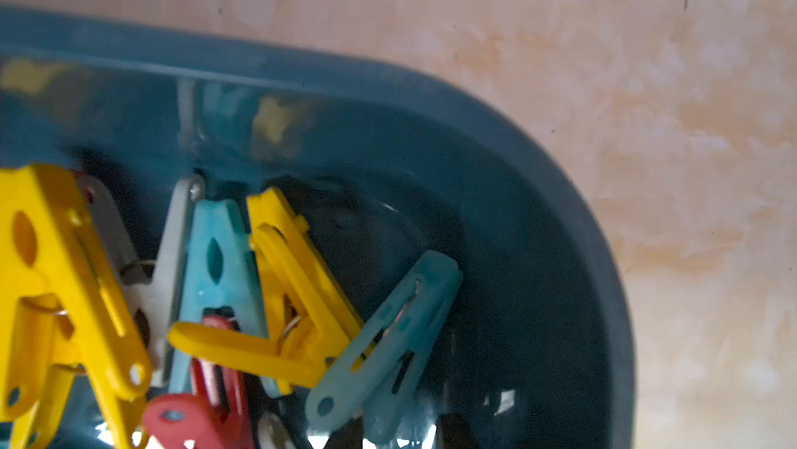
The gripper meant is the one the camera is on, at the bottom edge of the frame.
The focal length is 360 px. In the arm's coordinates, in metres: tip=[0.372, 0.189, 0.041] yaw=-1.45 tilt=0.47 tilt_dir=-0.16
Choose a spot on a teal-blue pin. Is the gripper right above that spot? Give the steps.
Teal-blue pin: pixel (385, 348)
Where the gripper would land: (394, 439)
Offset right in the picture: about -0.002 m
Offset up in the picture: about 0.023 m
Picture right, in the arm's axes = (cos(yaw), sin(yaw)) = (cos(-1.45), sin(-1.45)) = (0.121, -0.993)
Picture up, in the arm's axes = (-sin(yaw), cos(yaw)) = (0.993, 0.121)
Move = offset right * picture right + offset up * picture up = -0.002 * (0.121, -0.993) + 0.023 * (0.993, 0.121) = (0.023, 0.005) m
New position = tip + move = (0.372, 0.189) + (0.023, 0.005) = (0.395, 0.194) m
Length of the move = sqrt(0.023^2 + 0.005^2) = 0.024 m
Lined up (within 0.02 m)? 0.024 >= 0.02, so no
